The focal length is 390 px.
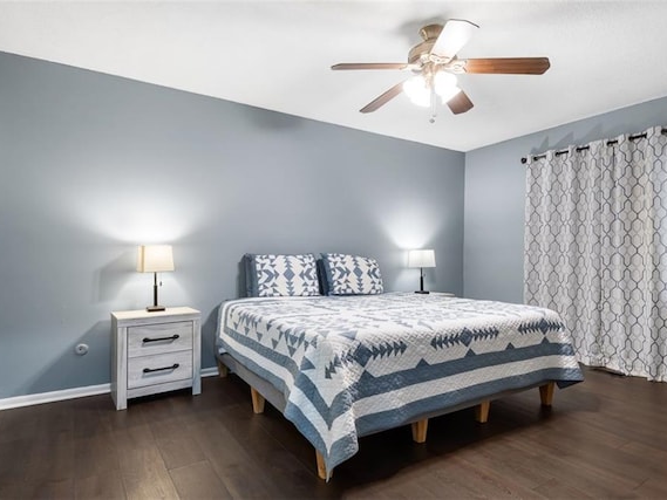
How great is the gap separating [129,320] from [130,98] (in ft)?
5.73

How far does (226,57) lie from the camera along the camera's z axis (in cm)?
276

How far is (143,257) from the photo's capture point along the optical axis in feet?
9.38

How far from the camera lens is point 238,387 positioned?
3.08 meters

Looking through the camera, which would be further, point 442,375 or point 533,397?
point 533,397

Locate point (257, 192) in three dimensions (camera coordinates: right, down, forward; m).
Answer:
(-0.71, -0.54, 3.67)

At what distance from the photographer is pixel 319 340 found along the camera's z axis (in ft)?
6.05

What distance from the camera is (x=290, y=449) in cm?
207

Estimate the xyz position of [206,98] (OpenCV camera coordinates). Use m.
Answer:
(-1.10, -1.32, 3.43)

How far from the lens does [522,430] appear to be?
2281 mm

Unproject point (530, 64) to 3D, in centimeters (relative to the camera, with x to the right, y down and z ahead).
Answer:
(110, -103, 215)

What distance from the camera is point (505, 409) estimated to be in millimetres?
2622

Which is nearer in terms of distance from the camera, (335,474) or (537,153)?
(335,474)

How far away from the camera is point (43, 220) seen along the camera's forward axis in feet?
9.21

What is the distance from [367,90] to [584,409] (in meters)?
2.86

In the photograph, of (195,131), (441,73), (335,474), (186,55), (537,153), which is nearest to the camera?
(335,474)

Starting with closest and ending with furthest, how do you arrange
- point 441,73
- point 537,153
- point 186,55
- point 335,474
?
point 335,474 → point 441,73 → point 186,55 → point 537,153

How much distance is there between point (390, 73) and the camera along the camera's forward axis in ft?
9.59

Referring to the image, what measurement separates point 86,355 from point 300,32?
2721mm

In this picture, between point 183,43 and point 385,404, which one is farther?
point 183,43

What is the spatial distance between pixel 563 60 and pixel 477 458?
8.68 ft

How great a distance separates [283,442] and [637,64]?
3.47 meters

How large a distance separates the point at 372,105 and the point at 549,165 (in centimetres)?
231
